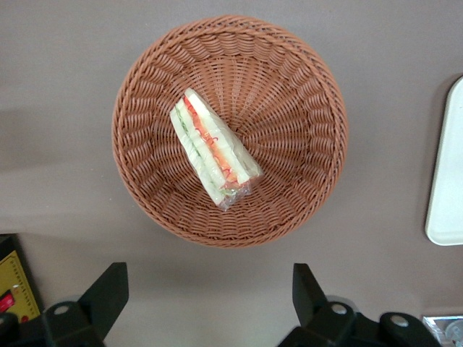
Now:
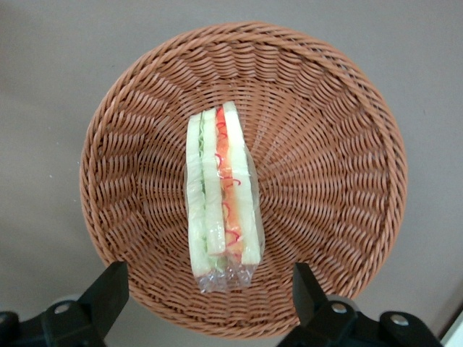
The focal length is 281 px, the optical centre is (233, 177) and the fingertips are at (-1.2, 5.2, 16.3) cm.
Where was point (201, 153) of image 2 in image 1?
[187, 133]
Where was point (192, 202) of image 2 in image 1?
[195, 165]
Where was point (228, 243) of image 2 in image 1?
[226, 177]
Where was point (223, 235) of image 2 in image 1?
[221, 173]
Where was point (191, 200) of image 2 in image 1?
[194, 164]
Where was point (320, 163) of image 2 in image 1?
[286, 109]
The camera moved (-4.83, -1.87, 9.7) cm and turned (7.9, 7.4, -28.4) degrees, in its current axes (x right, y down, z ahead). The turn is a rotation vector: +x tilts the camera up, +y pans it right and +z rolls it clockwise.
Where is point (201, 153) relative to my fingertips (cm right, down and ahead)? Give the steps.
In image 1: (187, 133)
Lens distortion: small
Without the rotation = (187, 133) rotated by (-7.9, -7.4, 28.4) degrees = (169, 144)
Shift in x = 169 - 201 = -32 px
Pixels from centre = 169 - 233 = -64 px
Depth = (focal length · move right - pixels from centre · move ahead) / shift = (281 · (-4.83) - (-64) · 9.7) / (-32) = (-1357.23 - (-620.8)) / (-32) = -736.43 / (-32) = 23.0 cm
Right of the camera = (x - centre x) · depth / focal length = (201 - 233) · 23.0 / 281 = -2.6 cm
Down from the camera = (y - centre y) · depth / focal length = (153 - 177) · 23.0 / 281 = -2.0 cm
Offset = (right, down, depth) - fingertips = (-2.6, -2.0, 23.0) - (-1.2, 5.2, 16.3) = (-1.4, -7.2, 6.7) cm
Between the fingers? no
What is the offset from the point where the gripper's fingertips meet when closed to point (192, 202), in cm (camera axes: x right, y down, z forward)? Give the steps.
In image 1: (195, 165)
Lens distortion: small
Without the rotation = (195, 165) rotated by (-7.9, -7.4, 28.4) degrees = (160, 176)
Shift in x = 160 - 192 = -32 px
Pixels from centre = 160 - 233 = -73 px
Depth = (focal length · move right - pixels from centre · move ahead) / shift = (281 · (-4.83) - (-73) · 9.7) / (-32) = (-1357.23 - (-708.1)) / (-32) = -649.13 / (-32) = 20.3 cm
Right of the camera = (x - centre x) · depth / focal length = (192 - 233) · 20.3 / 281 = -3.0 cm
Down from the camera = (y - centre y) · depth / focal length = (202 - 177) · 20.3 / 281 = 1.8 cm
Offset = (right, down, depth) - fingertips = (-3.0, 1.8, 20.3) - (-1.2, 5.2, 16.3) = (-1.8, -3.4, 4.0) cm
Between the fingers? no
